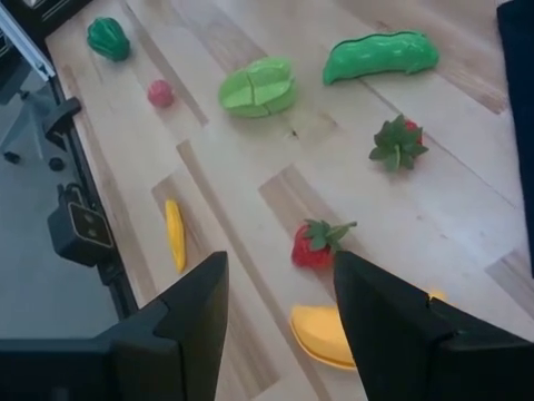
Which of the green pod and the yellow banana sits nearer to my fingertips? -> yellow banana
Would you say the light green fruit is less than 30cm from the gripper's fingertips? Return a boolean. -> true
